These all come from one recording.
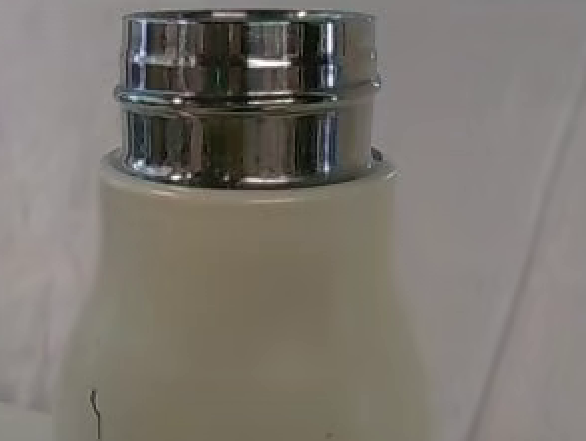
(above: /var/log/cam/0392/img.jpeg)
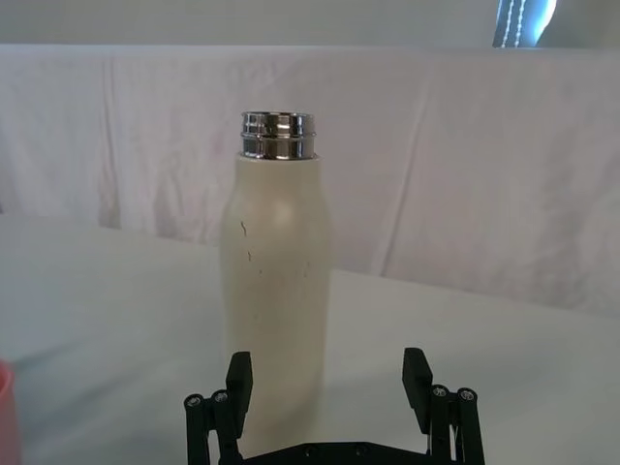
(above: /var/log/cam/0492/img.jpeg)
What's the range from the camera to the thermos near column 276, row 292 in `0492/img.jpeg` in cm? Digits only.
20.2
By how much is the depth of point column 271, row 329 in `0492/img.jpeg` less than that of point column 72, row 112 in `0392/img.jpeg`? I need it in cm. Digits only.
35.6
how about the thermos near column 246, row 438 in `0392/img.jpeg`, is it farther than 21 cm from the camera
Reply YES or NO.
NO.
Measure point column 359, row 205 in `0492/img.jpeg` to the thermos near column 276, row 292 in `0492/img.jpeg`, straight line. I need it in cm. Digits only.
39.3
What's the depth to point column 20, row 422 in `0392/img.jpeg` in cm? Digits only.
53.2
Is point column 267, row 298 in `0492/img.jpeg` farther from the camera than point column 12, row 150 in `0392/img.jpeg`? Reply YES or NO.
NO.
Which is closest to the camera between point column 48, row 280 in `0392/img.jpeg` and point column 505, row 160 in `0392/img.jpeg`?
point column 505, row 160 in `0392/img.jpeg`
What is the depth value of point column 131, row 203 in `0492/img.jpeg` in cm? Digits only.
72.8
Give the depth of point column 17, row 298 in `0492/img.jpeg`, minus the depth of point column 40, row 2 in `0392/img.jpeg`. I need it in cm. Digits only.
-11.1
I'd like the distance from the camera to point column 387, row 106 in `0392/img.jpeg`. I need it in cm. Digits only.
49.4
